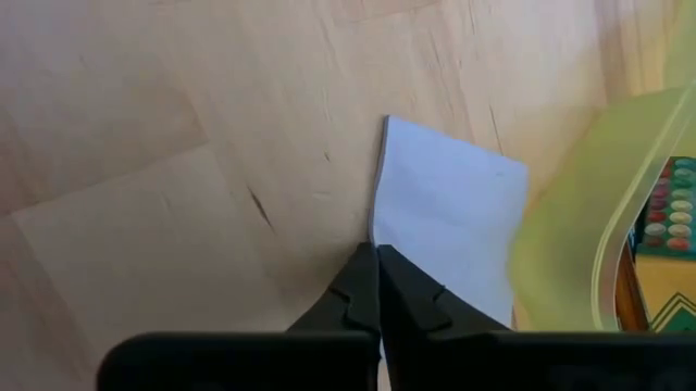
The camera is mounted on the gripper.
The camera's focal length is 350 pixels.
Pixel x=274, y=282 is less than 0.062 m from camera, true? Answer yes or no. -> No.
Compute the depth of pixel x=227, y=60 in camera coordinates. Tell me briefly. -> 0.083 m or so.
I'm wondering how far pixel x=206, y=169 is from pixel x=227, y=60. Tell me briefly. -> Estimated: 0.027 m.
Which is at a greater distance from the camera, pixel x=206, y=169 or pixel x=643, y=313? Answer in a sentence. -> Pixel x=643, y=313 is more distant.
Which is nearer to us in this shot, pixel x=587, y=217 or pixel x=106, y=86? Answer in a sentence. -> The nearer one is pixel x=106, y=86.
From this vantage point, how far off is pixel x=387, y=275? Tell me briefly. -> 0.084 m, roughly.
Next, the distance between pixel x=587, y=217 and pixel x=106, y=86. Tell me briefly. -> 0.158 m
Taking depth into account, what's the distance between pixel x=274, y=282 and pixel x=643, y=313? Tell me briefly. -> About 0.192 m apart.
